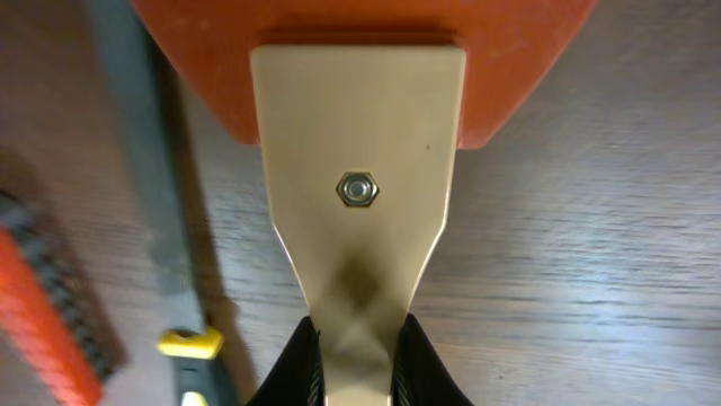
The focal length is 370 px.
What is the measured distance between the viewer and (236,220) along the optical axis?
13.7 cm

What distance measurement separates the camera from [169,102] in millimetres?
117

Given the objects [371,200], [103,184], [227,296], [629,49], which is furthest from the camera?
[227,296]

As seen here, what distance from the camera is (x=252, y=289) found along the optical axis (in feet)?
0.506

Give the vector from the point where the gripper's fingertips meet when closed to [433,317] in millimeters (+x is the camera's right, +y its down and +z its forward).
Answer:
(30, 13, 54)

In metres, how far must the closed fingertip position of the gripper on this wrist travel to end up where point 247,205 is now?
0.065

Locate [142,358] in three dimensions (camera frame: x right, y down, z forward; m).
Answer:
(-0.115, 0.080, 0.189)

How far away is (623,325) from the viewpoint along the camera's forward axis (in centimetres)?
14.0

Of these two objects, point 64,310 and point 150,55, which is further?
point 64,310

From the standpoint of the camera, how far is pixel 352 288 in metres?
0.077

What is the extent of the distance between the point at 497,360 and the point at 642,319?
5.7 cm

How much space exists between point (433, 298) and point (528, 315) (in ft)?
0.125

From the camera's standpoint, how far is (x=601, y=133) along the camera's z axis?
10.6 cm

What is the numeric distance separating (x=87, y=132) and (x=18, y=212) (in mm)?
56

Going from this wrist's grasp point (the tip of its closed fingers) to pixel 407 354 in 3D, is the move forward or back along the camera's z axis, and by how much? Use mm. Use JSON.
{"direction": "back", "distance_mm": 25}

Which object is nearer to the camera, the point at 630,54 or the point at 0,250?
the point at 630,54

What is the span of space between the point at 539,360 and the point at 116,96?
18.8 cm

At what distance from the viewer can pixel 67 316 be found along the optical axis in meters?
0.169

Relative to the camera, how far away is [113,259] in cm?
15.6

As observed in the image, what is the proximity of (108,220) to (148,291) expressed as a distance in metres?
0.037

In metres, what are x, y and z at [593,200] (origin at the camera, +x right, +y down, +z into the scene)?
(0.074, -0.001, 0.116)

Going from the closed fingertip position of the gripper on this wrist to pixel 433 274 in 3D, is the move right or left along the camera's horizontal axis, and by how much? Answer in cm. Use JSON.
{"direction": "right", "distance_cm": 2.8}

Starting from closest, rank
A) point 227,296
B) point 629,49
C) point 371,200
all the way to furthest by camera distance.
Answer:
point 371,200
point 629,49
point 227,296

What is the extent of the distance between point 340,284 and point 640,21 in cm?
9.9

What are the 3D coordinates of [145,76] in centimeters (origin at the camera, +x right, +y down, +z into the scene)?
(-6.6, -3.9, 11.1)

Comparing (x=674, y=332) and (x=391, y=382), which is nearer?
(x=391, y=382)

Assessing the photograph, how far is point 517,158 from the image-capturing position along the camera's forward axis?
0.113 metres
